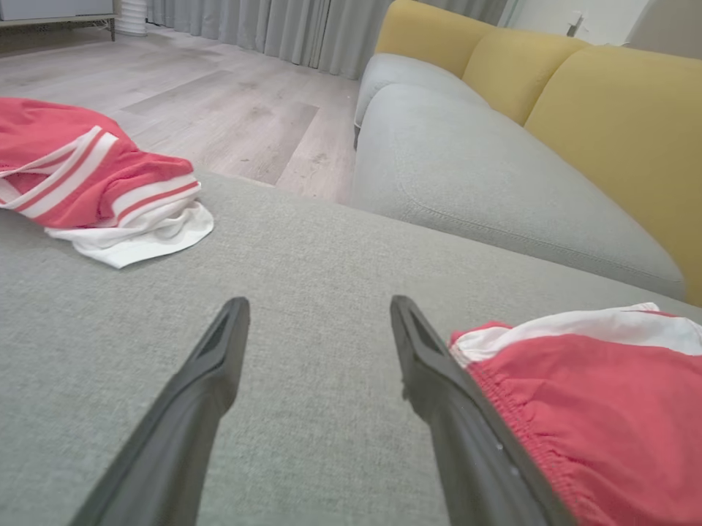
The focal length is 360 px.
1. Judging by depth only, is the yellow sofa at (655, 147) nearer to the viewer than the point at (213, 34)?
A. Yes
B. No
A.
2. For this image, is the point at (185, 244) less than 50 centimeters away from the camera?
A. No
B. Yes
B.
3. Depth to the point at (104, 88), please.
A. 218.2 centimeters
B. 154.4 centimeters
B.
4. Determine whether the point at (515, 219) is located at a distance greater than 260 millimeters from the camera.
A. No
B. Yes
B.
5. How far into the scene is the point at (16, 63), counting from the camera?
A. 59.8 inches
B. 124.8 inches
A.
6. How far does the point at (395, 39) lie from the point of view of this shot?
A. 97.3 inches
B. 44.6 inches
A.
